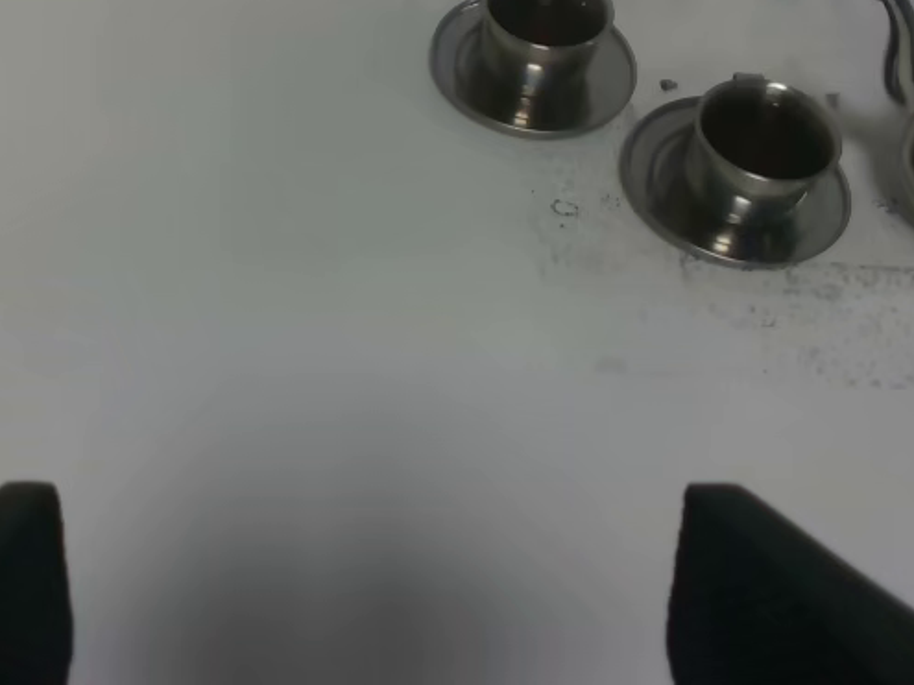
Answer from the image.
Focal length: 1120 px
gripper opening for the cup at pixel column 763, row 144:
60 mm.
